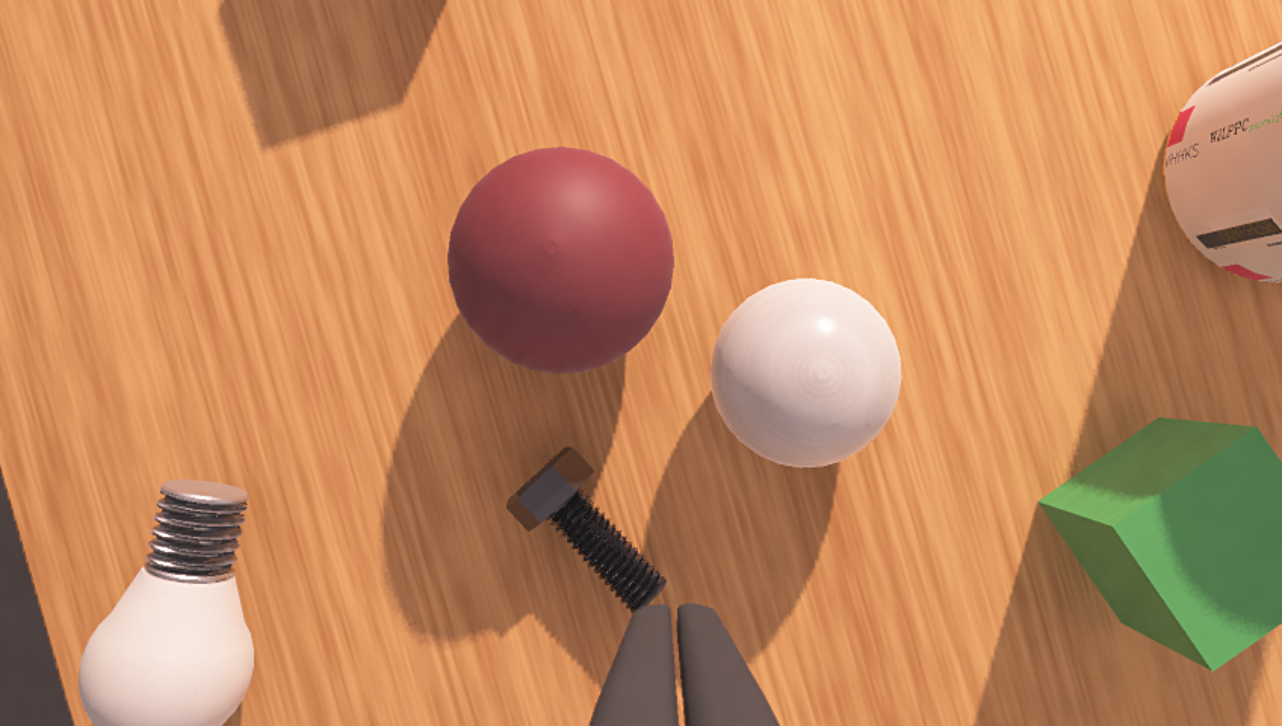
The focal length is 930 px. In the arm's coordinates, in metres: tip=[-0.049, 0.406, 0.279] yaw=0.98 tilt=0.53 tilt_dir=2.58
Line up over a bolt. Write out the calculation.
Bolt: pixel (585, 528)
Going straight down, the gripper lands at: (650, 455)
Error right in the image ≈ -0.020 m
Error up in the image ≈ -0.021 m
Image right, in the arm's axes = (cos(yaw), sin(yaw)) = (cos(0.98), sin(0.98)) = (0.557, 0.830)
Image up, in the arm's axes = (-sin(yaw), cos(yaw)) = (-0.830, 0.557)
Move = error right × image right + error up × image up = -0.020 × (0.557, 0.830) + (-0.021) × (-0.830, 0.557) = (0.006, -0.028) m
Goal = tip + move = (-0.049, 0.406) + (0.006, -0.028) = (-0.043, 0.378) m
Distance to move = √(0.006² + (-0.028)²) = 0.029 m
Already lined up (within 0.02 m)? 0.029 ≥ 0.02, so no
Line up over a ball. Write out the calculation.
Ball: pixel (805, 372)
Going straight down, the gripper lands at: (650, 455)
Error right in the image ≈ 0.042 m
Error up in the image ≈ 0.027 m
Image right, in the arm's axes = (cos(yaw), sin(yaw)) = (cos(0.98), sin(0.98)) = (0.557, 0.830)
Image up, in the arm's axes = (-sin(yaw), cos(yaw)) = (-0.830, 0.557)
Move = error right × image right + error up × image up = 0.042 × (0.557, 0.830) + 0.027 × (-0.830, 0.557) = (0.001, 0.050) m
Goal = tip + move = (-0.049, 0.406) + (0.001, 0.050) = (-0.048, 0.456) m
Distance to move = √(0.001² + 0.050²) = 0.050 m
Already lined up (within 0.02 m)? 0.050 ≥ 0.02, so no
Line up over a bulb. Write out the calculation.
Bulb: pixel (176, 620)
Going straight down, the gripper lands at: (650, 455)
Error right in the image ≈ -0.139 m
Error up in the image ≈ -0.041 m
Image right, in the arm's axes = (cos(yaw), sin(yaw)) = (cos(0.98), sin(0.98)) = (0.557, 0.830)
Image up, in the arm's axes = (-sin(yaw), cos(yaw)) = (-0.830, 0.557)
Move = error right × image right + error up × image up = -0.139 × (0.557, 0.830) + (-0.041) × (-0.830, 0.557) = (-0.043, -0.138) m
Goal = tip + move = (-0.049, 0.406) + (-0.043, -0.138) = (-0.092, 0.268) m
Distance to move = √((-0.043)² + (-0.138)²) = 0.145 m
Already lined up (within 0.02 m)? 0.145 ≥ 0.02, so no
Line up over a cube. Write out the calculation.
Cube: pixel (1182, 534)
Going straight down, the gripper lands at: (650, 455)
Error right in the image ≈ 0.149 m
Error up in the image ≈ -0.021 m
Image right, in the arm's axes = (cos(yaw), sin(yaw)) = (cos(0.98), sin(0.98)) = (0.557, 0.830)
Image up, in the arm's axes = (-sin(yaw), cos(yaw)) = (-0.830, 0.557)
Move = error right × image right + error up × image up = 0.149 × (0.557, 0.830) + (-0.021) × (-0.830, 0.557) = (0.100, 0.112) m
Goal = tip + move = (-0.049, 0.406) + (0.100, 0.112) = (0.051, 0.518) m
Distance to move = √(0.100² + 0.112²) = 0.150 m
Already lined up (within 0.02 m)? 0.150 ≥ 0.02, so no
